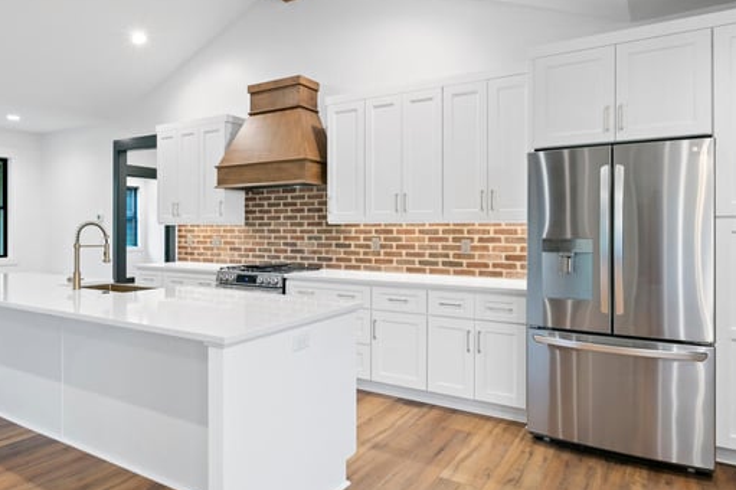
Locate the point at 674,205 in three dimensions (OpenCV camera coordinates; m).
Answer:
(1.56, -0.21, 3.06)

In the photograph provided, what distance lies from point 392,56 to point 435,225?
1479 mm

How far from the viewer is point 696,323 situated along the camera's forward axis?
10.0ft

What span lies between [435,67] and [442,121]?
66 cm

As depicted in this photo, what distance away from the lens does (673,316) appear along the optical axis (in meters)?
3.09

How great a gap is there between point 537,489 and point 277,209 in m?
3.40

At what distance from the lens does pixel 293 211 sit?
17.2 ft

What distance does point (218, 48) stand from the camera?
575 cm

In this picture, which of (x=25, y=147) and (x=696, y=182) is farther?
(x=25, y=147)

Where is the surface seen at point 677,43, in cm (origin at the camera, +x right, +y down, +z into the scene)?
(162, -107, 311)

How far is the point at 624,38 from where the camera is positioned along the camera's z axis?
3.21 metres

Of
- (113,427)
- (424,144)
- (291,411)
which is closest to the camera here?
(291,411)

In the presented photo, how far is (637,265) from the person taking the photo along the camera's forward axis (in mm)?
3129

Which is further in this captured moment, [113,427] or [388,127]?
[388,127]

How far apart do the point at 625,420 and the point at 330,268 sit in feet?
8.76

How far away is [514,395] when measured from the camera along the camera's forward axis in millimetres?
3668

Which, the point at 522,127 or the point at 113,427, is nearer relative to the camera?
the point at 113,427

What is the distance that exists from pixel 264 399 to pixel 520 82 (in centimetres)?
276

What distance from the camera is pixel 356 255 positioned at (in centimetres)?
496

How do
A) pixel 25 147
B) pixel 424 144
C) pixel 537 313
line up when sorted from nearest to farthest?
pixel 537 313 < pixel 424 144 < pixel 25 147

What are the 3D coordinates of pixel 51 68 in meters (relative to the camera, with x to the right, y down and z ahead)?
(-3.30, -1.84, 5.40)

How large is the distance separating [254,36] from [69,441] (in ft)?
13.5

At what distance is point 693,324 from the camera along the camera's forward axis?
3.06 metres
